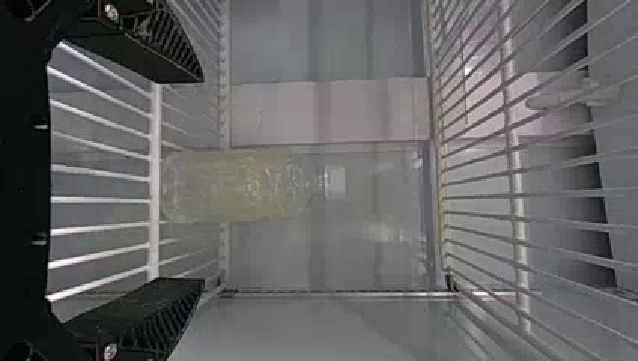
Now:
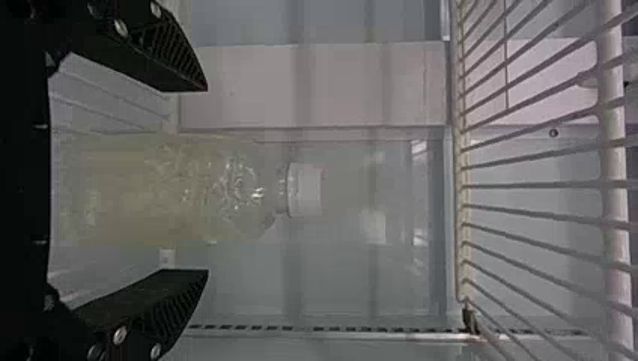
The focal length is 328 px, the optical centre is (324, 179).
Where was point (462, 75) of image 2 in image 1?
[440, 103]
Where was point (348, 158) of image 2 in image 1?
[357, 166]
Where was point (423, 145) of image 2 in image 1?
[415, 155]
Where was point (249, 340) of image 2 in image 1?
[286, 301]
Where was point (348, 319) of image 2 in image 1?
[360, 288]
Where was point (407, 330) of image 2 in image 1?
[404, 290]
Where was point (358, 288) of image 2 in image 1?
[367, 265]
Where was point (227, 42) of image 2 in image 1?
[264, 81]
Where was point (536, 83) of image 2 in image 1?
[496, 106]
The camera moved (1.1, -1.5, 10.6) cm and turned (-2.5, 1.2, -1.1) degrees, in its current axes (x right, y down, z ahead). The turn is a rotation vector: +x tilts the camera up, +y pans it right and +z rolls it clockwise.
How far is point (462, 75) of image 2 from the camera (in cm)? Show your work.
In image 1: (440, 103)
Lens distortion: small
Without the rotation = (440, 103) rotated by (2.5, -1.2, 1.1) degrees = (435, 91)
Parallax in x = 435 - 462 = -27 px
Pixels from centre = 435 - 324 = 111 px
Depth = (focal length * move right - pixels from centre * move ahead) / parallax = (328 * 1.1 - 111 * 10.6) / (-27) = (360.8 - 1176.6) / (-27) = -815.8 / (-27) = 30.2 cm
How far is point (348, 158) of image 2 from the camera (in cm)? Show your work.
In image 1: (357, 166)
Lens distortion: small
Without the rotation = (357, 166) rotated by (2.5, -1.2, 1.1) degrees = (351, 152)
Parallax in y = 152 - 158 = -6 px, too small to triangulate
Depth by eye: about 33.2 cm
